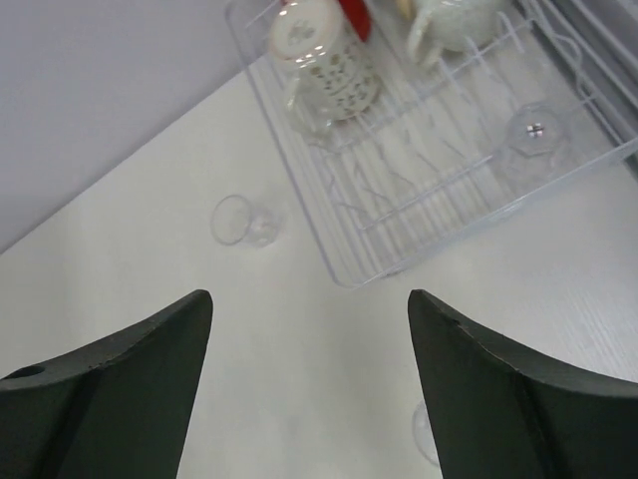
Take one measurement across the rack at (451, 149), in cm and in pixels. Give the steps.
Actual span ≈ 35.1 cm
Opposite edges: (279, 152), (558, 34)
Span in pixels = sqrt((558 - 279)^2 + (152 - 34)^2) = 303 px
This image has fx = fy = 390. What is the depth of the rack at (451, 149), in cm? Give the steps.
Depth = focal length * actual span / span in pixels = 390 * 35.1 / 303 = 45.2 cm
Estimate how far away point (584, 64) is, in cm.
39.2
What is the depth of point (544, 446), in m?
0.062
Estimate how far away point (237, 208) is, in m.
0.570
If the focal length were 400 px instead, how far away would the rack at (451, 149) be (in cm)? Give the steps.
Depth = focal length * actual span / span in pixels = 400 * 35.1 / 303 = 46.3 cm
